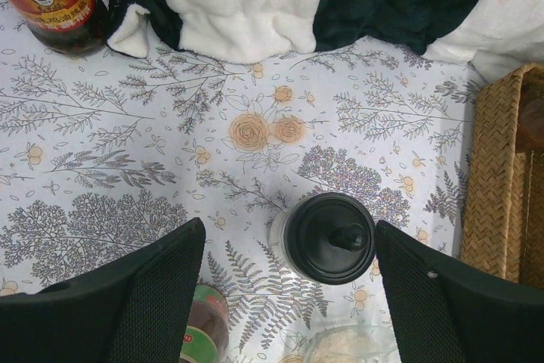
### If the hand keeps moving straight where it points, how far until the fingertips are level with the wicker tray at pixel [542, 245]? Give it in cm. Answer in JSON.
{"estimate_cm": 9.2}

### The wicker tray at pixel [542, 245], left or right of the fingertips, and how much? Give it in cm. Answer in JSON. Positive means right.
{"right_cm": 26.9}

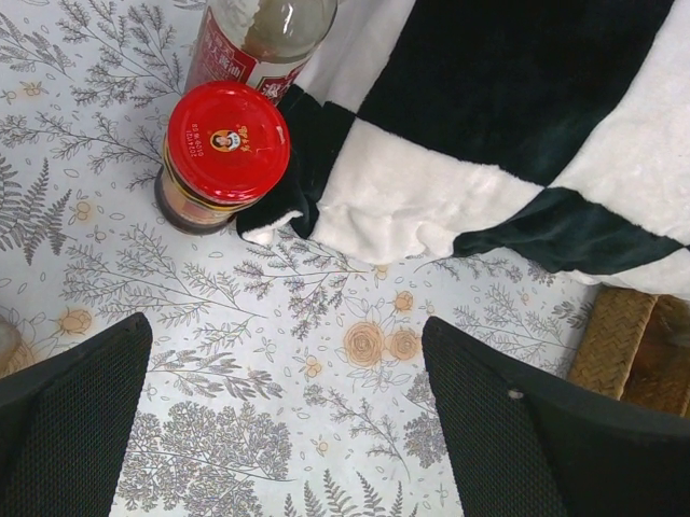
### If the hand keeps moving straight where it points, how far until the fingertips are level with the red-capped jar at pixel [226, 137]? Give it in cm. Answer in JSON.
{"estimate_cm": 12.5}

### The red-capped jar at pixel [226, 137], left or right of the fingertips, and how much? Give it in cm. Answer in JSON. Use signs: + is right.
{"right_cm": -3.3}

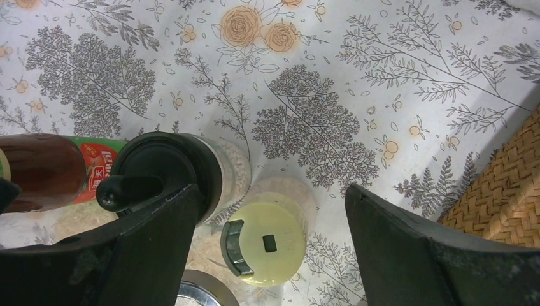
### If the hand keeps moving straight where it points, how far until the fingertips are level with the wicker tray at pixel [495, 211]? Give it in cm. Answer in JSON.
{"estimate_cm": 0.6}

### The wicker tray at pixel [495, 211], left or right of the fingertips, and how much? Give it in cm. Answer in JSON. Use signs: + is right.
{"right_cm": 14.9}

